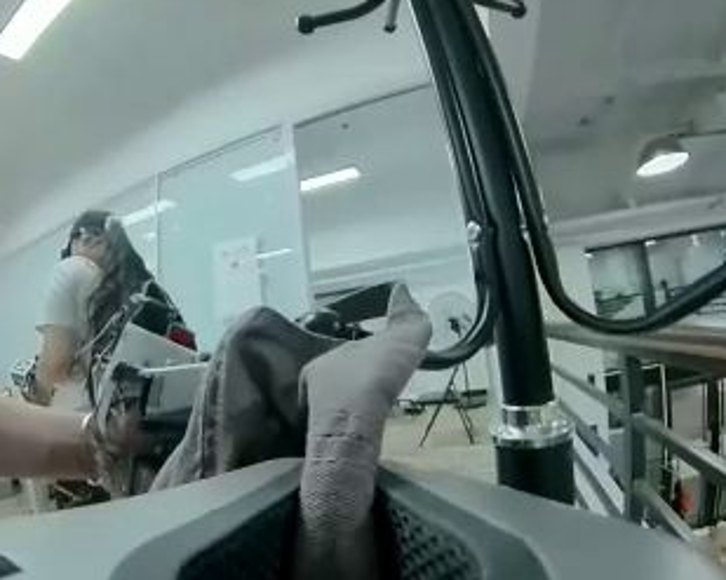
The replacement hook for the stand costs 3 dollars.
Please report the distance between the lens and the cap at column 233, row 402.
about 0.11 m
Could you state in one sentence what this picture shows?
The picture shows a close view of grey fabric beside a black stand with curved hooks, with a person and glass panels in the background of an indoor space.
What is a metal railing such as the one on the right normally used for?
It is normally used to keep people from falling over an edge.
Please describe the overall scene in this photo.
The photo shows a bright indoor space with glass panels, ceiling lights and a metal railing. A black stand with curved hooks rises near the camera, and grey fabric lies in front of it. A person with long dark hair stands on the left beside some equipment, and part of another arm is visible at the left edge.
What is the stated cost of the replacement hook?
The replacement hook costs 3 dollars.
